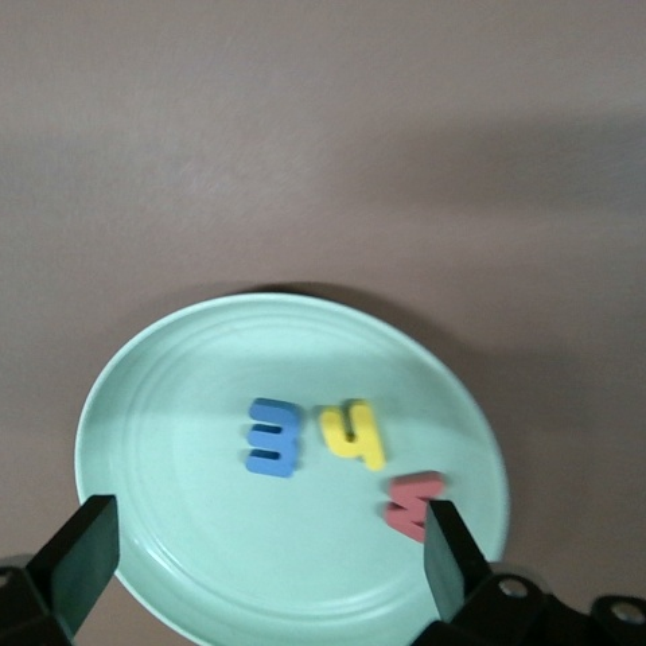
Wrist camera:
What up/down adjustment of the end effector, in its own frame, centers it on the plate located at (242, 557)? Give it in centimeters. 6.9 cm down
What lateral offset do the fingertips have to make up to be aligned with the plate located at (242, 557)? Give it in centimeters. 2.3 cm left
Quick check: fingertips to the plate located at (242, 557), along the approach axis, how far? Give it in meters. 0.105 m
